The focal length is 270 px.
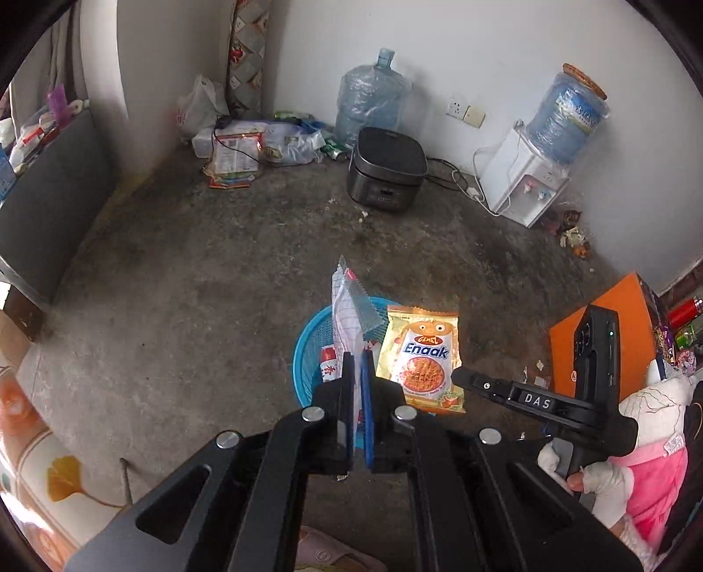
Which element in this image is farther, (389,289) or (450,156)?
(450,156)

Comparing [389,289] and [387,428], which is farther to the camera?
[389,289]

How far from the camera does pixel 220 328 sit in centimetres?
59.4

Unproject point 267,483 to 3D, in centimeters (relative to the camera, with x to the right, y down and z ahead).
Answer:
(-1.9, 4.2, 4.8)

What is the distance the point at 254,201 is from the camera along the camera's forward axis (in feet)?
2.627

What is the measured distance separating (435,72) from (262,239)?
0.968 m

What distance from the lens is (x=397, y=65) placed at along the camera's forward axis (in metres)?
0.796

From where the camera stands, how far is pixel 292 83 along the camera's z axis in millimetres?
938

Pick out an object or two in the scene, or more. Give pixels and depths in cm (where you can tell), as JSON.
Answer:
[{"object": "water dispenser", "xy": [527, 176]}, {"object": "orange box", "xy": [633, 327]}, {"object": "dark rice cooker", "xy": [386, 170], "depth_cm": 71.2}]

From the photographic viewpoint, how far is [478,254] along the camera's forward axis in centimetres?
90.2

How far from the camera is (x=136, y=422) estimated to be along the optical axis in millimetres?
432

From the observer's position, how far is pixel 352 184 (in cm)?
83.5

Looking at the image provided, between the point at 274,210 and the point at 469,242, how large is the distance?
0.691m

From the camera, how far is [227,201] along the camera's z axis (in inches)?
30.75

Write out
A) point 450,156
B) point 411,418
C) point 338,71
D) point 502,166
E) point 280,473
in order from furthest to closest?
point 450,156, point 502,166, point 338,71, point 411,418, point 280,473

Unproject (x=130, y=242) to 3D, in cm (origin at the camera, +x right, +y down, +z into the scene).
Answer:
(-70.6, -17.1, 63.6)

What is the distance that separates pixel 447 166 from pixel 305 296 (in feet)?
3.238

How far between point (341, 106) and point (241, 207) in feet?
1.843
